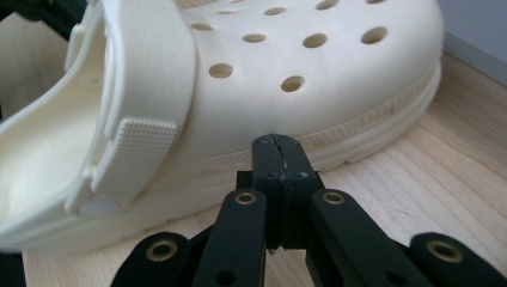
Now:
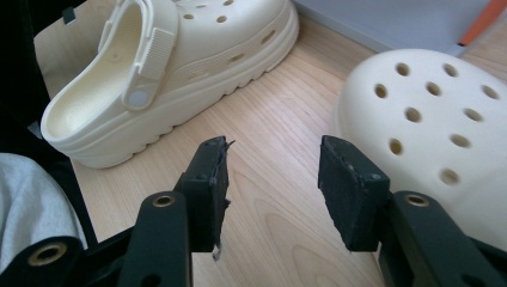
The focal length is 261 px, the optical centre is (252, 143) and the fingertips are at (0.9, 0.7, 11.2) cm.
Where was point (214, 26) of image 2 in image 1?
[274, 100]
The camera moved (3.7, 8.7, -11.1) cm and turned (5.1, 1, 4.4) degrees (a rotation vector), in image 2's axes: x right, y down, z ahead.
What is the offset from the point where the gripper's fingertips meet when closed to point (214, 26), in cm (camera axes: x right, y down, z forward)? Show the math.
Match in image 1: (274, 100)
Lens distortion: small
Corrected for the turn = (274, 100) rotated by (-5.1, -1, -4.4) degrees = (267, 122)
Parallax in y = 122 - 26 = 96 px
Pixels from centre = 122 - 143 = -21 px
Depth = (focal length · move down - pixels from centre · move ahead) / parallax = (261 · 8.7 - (-21) · (-11.1)) / 96 = (2270.7 - 233.1) / 96 = 2037.6 / 96 = 21.2 cm
Right of the camera = (x - centre x) · depth / focal length = (214 - 252) · 21.2 / 261 = -3.1 cm
Down from the camera = (y - centre y) · depth / focal length = (26 - 143) · 21.2 / 261 = -9.5 cm
From the fingertips = (right, down, depth) - fingertips = (-3.1, -9.5, 21.2) - (0.9, 0.7, 11.2) = (-4.0, -10.2, 10.0) cm
Between the fingers? no
